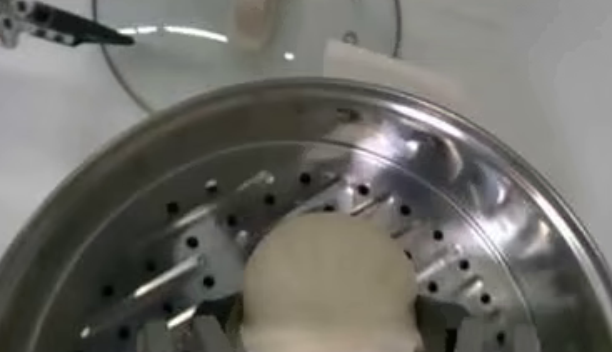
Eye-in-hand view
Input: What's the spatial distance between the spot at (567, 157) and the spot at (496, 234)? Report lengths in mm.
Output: Just about 284 millimetres.
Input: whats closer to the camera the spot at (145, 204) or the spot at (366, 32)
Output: The closer one is the spot at (145, 204).
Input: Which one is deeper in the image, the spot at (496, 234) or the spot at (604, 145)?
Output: The spot at (604, 145), it's more distant.
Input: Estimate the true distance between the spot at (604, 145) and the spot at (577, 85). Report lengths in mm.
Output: 65 millimetres
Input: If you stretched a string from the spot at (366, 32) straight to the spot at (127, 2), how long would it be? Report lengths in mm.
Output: Straight line: 218 millimetres.
